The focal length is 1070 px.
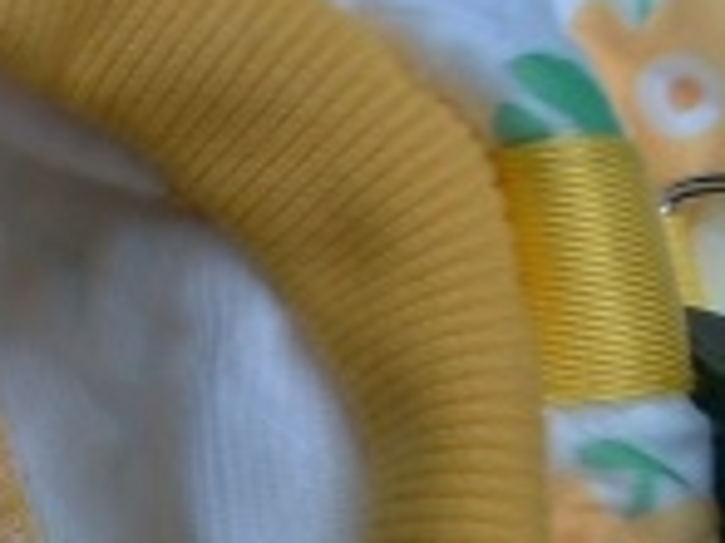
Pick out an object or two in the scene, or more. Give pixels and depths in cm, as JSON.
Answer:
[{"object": "yellow ribbed cuff", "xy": [253, 111], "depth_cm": 7.9}]

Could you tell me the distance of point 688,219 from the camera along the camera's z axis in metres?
0.123

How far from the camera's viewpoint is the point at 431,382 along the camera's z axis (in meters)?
0.074

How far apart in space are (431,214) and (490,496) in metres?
0.019

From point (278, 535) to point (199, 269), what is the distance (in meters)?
0.023

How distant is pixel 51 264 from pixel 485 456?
3.8 cm

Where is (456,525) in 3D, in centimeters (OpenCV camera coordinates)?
(0.6, 1.6, 7.1)

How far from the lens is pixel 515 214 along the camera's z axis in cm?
8.0

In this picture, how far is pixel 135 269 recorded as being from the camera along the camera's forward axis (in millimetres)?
87

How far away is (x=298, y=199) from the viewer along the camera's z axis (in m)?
0.080

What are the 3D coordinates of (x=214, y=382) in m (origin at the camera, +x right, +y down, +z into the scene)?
(-0.012, 0.009, 0.088)

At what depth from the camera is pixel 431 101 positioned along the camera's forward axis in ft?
0.267

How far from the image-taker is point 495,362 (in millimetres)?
74

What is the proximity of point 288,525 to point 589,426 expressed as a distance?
24 millimetres

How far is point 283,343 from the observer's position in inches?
3.44
